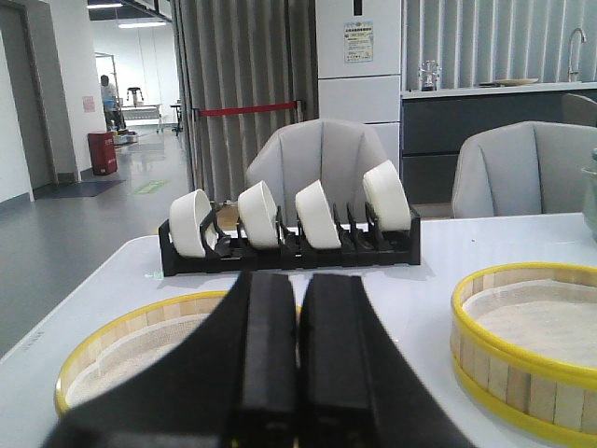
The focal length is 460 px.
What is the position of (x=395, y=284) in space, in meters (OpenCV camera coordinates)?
(0.135, 0.114, 0.647)

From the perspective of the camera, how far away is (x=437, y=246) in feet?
2.567

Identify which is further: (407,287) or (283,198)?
(283,198)

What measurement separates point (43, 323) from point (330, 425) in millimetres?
626

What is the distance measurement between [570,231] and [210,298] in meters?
0.672

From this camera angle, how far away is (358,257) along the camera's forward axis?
705mm

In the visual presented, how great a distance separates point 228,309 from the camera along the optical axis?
0.315 ft

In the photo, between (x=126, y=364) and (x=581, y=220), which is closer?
(x=126, y=364)

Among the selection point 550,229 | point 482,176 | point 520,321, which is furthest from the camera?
point 482,176

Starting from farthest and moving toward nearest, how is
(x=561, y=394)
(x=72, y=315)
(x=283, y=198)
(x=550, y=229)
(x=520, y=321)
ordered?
(x=283, y=198) > (x=550, y=229) > (x=72, y=315) > (x=520, y=321) > (x=561, y=394)

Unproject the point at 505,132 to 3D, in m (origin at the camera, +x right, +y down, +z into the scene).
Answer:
(0.500, -0.173, 1.119)

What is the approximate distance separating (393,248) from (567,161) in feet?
1.974

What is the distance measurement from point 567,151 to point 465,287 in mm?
753

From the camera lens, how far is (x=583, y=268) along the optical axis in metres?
0.509

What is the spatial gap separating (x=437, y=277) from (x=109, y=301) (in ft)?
1.519

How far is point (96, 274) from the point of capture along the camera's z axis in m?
0.736

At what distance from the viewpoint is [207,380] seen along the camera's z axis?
0.073 m

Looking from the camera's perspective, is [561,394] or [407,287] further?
[407,287]

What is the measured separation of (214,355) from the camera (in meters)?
0.080

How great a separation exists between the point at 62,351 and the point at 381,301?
1.264 feet

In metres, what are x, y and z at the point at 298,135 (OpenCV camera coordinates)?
(-0.001, -0.234, 1.584)

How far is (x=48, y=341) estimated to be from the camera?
0.543 meters

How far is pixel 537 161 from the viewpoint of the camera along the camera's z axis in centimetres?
109.9
